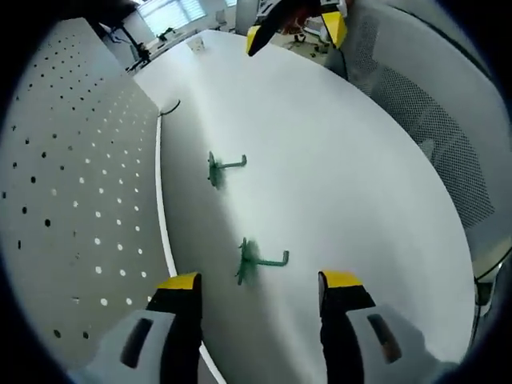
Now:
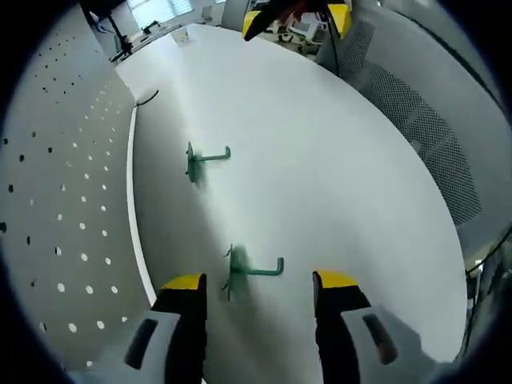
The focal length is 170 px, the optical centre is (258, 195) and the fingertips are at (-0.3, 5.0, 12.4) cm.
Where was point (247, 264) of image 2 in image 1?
[257, 255]
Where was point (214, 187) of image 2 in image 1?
[233, 190]
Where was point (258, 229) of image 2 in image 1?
[268, 225]
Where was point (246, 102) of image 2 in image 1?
[259, 110]
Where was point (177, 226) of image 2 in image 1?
[200, 223]
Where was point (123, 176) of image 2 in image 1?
[153, 181]
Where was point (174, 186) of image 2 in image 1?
[198, 189]
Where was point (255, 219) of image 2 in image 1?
[266, 217]
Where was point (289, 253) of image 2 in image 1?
[297, 248]
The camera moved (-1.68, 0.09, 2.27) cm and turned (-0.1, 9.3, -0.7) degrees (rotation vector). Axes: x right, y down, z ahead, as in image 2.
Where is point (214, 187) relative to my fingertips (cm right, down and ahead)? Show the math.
In image 1: (233, 190)
Lens distortion: small
Corrected for the turn = (233, 190) rotated by (0.1, -9.3, 0.7) degrees = (204, 189)
Shift in x = 204 - 214 = -10 px
Pixels from centre = 204 - 258 = -54 px
Depth = (focal length * move right - pixels from centre * move ahead) / shift = (170 * (-1.68) - (-54) * 2.27) / (-10) = (-285.6 - (-122.58)) / (-10) = -163.02 / (-10) = 16.3 cm
Right of the camera = (x - centre x) * depth / focal length = (214 - 258) * 16.3 / 170 = -4.2 cm
Down from the camera = (y - centre y) * depth / focal length = (187 - 195) * 16.3 / 170 = -0.8 cm
From the fingertips = (right, down, depth) - fingertips = (-4.2, -0.8, 16.3) - (-0.3, 5.0, 12.4) = (-3.9, -5.8, 3.9) cm
Would the fingertips close on that exact spot? no
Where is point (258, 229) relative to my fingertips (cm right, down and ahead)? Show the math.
In image 1: (268, 225)
Lens distortion: small
Corrected for the turn = (268, 225) rotated by (0.1, -9.3, 0.7) degrees = (240, 225)
Shift in x = 240 - 258 = -18 px
Pixels from centre = 240 - 258 = -18 px
Depth = (focal length * move right - pixels from centre * move ahead) / shift = (170 * (-1.68) - (-18) * 2.27) / (-18) = (-285.6 - (-40.86)) / (-18) = -244.74 / (-18) = 13.6 cm
Right of the camera = (x - centre x) * depth / focal length = (258 - 258) * 13.6 / 170 = 0.0 cm
Down from the camera = (y - centre y) * depth / focal length = (229 - 195) * 13.6 / 170 = 2.7 cm
From the fingertips = (right, down, depth) - fingertips = (0.0, 2.7, 13.6) - (-0.3, 5.0, 12.4) = (0.3, -2.3, 1.2) cm
Would the fingertips close on that exact spot? no
